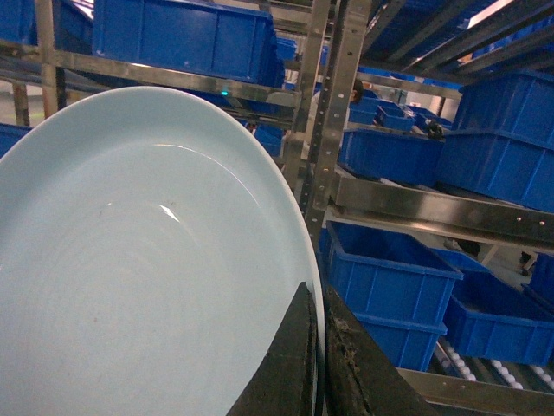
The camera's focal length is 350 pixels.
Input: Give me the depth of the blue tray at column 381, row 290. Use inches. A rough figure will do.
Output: 39 in.
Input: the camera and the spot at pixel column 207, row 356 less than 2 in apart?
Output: Nope.
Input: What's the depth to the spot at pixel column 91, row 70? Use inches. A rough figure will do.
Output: 35 in.
